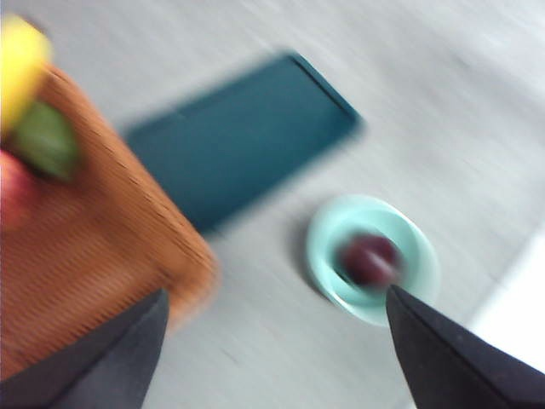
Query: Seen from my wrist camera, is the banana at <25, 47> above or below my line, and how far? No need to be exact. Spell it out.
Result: eight centimetres up
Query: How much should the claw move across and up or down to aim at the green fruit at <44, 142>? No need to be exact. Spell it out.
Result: twenty-one centimetres to the left, zero centimetres up
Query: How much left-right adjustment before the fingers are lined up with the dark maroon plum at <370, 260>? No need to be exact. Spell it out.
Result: nine centimetres to the right
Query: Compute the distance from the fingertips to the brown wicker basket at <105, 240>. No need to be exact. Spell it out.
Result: thirty centimetres
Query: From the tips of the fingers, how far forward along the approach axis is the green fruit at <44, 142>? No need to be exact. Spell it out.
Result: twenty-four centimetres
